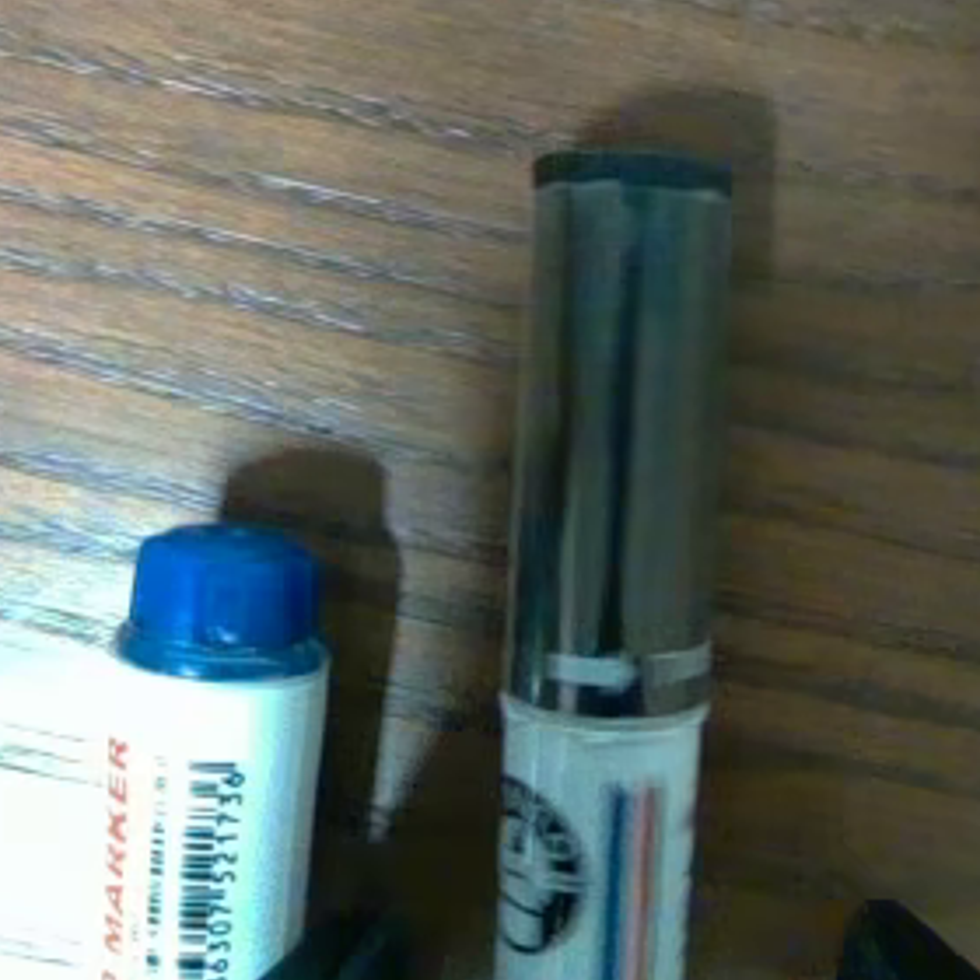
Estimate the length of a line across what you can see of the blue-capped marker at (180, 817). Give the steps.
True span ≈ 1.5 cm
Endpoints: (104, 811), (310, 829)
Apparent span = √((310 - 104)² + (829 - 811)²) = 207 px
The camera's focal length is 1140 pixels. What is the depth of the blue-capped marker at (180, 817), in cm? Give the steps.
Distance = focal length × true span / apparent span = 1140 × 1.5 / 207 = 8.3 cm
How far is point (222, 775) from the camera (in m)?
0.08
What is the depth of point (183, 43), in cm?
8.4
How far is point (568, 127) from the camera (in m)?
0.09
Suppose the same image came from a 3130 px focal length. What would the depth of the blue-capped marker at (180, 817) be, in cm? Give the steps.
Distance = focal length × true span / apparent span = 3130 × 1.5 / 207 = 22.7 cm
